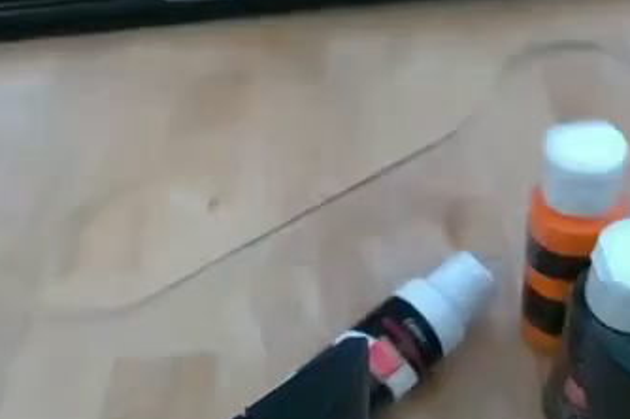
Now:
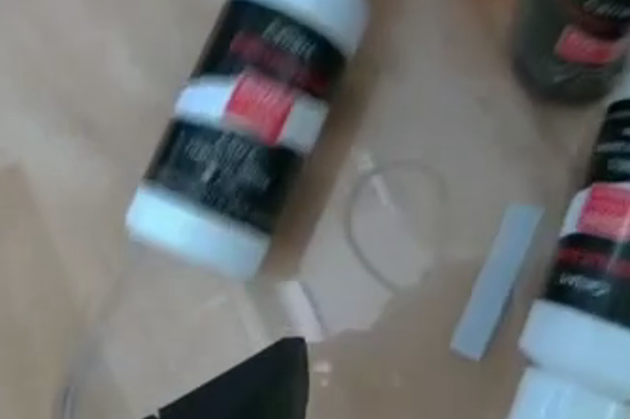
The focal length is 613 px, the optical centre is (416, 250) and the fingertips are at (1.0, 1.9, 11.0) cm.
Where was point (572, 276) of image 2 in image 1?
out of view
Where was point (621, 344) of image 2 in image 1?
out of view
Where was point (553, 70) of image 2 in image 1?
[562, 409]
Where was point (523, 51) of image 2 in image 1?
[551, 395]
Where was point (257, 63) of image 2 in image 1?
[390, 335]
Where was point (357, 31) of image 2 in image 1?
[455, 341]
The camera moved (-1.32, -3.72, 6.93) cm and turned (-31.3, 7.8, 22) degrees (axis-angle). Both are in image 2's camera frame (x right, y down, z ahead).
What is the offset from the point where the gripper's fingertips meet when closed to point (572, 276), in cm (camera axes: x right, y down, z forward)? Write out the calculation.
Match in image 1: out of view, so can't triangulate
Depth ≈ 12.8 cm
Right of the camera = (x - centre x) × depth / focal length = (572 - 416) × 12.8 / 613 = 3.3 cm
Down from the camera = (y - centre y) × depth / focal length = (276 - 250) × 12.8 / 613 = 0.5 cm
From the fingertips = (right, down, depth) - fingertips = (3.3, 0.5, 12.8) - (1.0, 1.9, 11.0) = (2.3, -1.4, 1.8) cm
Between the fingers? no
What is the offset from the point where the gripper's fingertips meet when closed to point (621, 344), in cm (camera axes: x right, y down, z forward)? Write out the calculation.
Match in image 1: out of view, so can't triangulate
Depth ≈ 12.5 cm
Right of the camera = (x - centre x) × depth / focal length = (621 - 416) × 12.5 / 613 = 4.2 cm
Down from the camera = (y - centre y) × depth / focal length = (344 - 250) × 12.5 / 613 = 1.9 cm
From the fingertips = (right, down, depth) - fingertips = (4.2, 1.9, 12.5) - (1.0, 1.9, 11.0) = (3.2, 0.0, 1.5) cm
Between the fingers? maybe
